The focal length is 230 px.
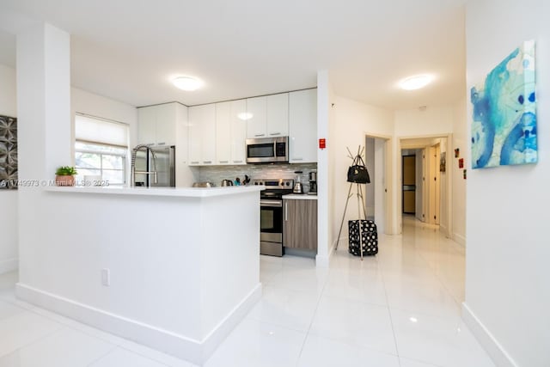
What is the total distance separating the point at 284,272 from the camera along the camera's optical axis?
280cm

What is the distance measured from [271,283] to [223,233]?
1229 mm

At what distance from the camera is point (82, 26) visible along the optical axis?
2.09 m

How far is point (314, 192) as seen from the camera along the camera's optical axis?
12.2 ft

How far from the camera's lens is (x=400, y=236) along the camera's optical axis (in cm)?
452

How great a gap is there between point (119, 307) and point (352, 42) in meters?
3.09

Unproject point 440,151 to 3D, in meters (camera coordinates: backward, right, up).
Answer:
(-5.15, 3.72, 0.71)

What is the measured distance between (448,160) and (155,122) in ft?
18.2

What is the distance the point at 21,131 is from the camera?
2.14m

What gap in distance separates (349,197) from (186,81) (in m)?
3.16

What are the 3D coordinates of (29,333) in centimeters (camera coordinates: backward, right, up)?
(-163, -174, -107)

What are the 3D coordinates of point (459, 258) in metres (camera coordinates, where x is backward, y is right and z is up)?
(-3.26, 2.62, -1.06)

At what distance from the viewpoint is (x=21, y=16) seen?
1.95 m

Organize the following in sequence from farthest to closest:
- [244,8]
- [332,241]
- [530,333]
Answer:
[332,241], [244,8], [530,333]

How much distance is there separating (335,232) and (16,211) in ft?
14.6

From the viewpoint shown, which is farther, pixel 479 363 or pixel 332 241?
pixel 332 241

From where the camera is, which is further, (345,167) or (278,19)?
(345,167)

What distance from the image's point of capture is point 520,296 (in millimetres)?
1212

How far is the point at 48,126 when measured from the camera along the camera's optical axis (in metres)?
2.02

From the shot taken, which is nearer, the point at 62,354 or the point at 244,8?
the point at 62,354

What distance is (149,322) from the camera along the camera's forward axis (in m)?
1.51

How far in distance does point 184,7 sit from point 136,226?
1753 millimetres

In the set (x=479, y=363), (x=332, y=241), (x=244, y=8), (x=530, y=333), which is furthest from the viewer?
(x=332, y=241)
